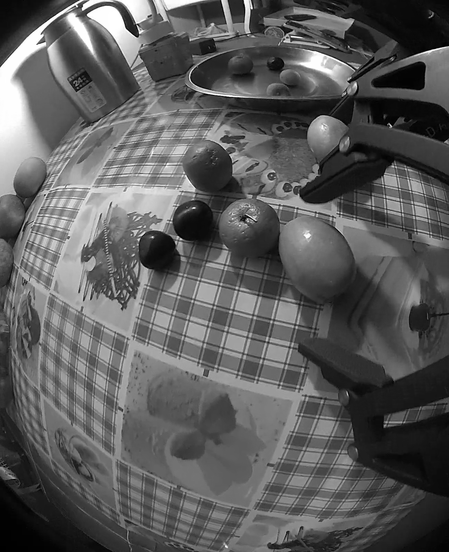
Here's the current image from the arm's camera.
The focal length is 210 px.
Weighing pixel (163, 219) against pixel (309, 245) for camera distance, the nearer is pixel (309, 245).
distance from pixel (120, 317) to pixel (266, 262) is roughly 115mm
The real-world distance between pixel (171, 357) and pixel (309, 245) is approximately 110mm.
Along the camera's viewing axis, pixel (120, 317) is 138mm out.
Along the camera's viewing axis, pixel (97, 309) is 142mm out.
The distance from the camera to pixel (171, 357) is 127mm.
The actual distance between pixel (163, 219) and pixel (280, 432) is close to 175mm.
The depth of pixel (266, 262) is 137mm.
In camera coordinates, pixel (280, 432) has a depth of 106mm.
